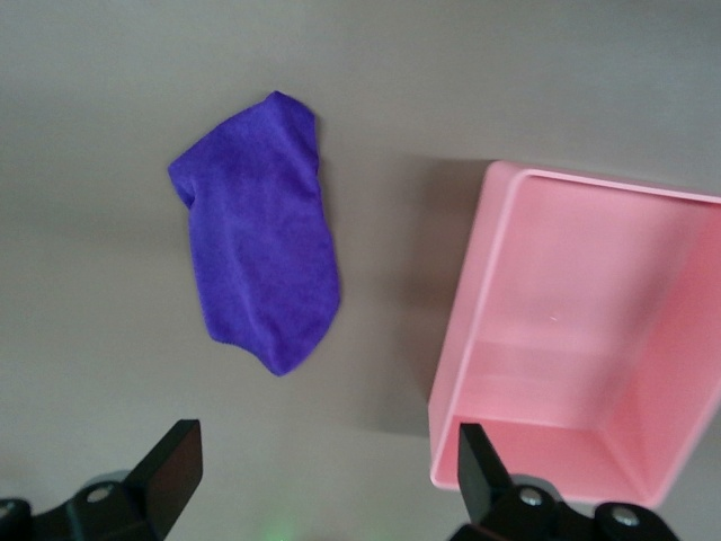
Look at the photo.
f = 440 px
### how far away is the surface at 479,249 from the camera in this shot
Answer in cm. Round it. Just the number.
39

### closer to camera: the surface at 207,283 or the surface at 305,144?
surface at 305,144

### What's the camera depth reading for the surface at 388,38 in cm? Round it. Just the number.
36

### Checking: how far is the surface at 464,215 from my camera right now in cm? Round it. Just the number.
42

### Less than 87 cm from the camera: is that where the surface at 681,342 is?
Yes

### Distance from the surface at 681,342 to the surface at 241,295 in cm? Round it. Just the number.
45

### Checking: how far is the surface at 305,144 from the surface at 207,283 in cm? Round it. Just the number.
18

